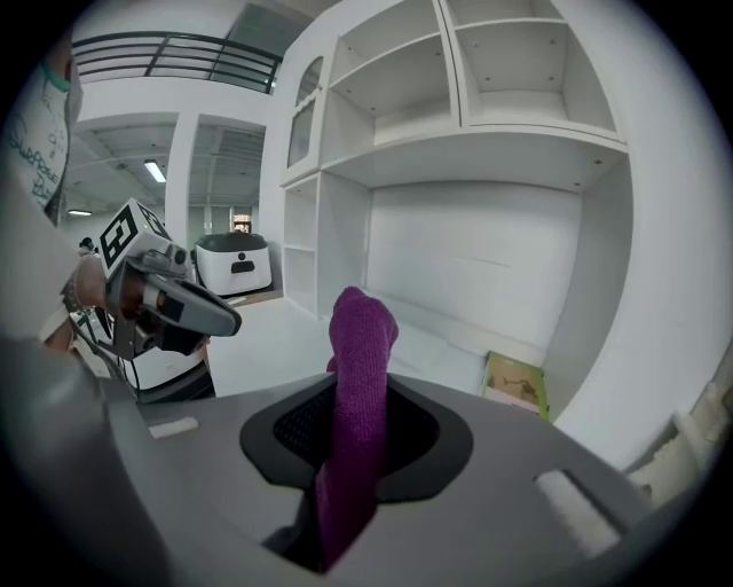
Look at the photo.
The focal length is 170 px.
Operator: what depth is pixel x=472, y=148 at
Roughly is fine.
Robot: Roughly 25cm from the viewpoint.
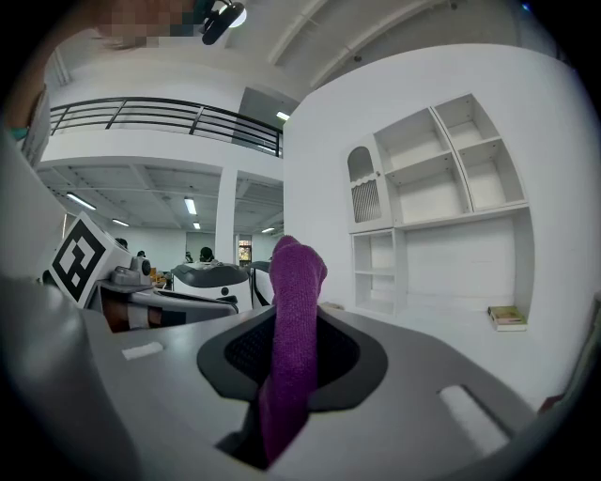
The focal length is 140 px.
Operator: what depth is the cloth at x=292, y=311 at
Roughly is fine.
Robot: Roughly 8cm from the viewpoint.
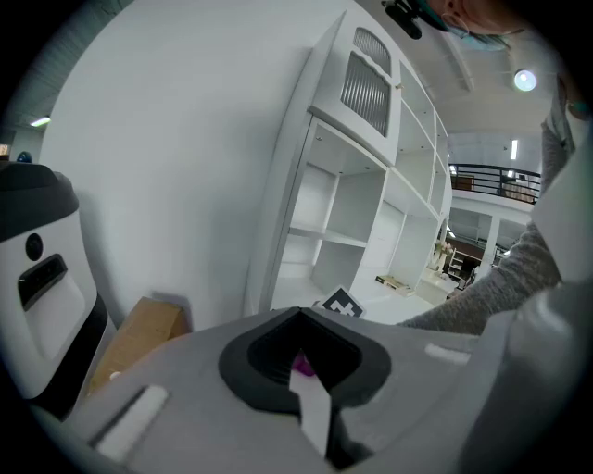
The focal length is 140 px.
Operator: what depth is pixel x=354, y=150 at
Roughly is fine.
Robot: Roughly 31cm from the viewpoint.
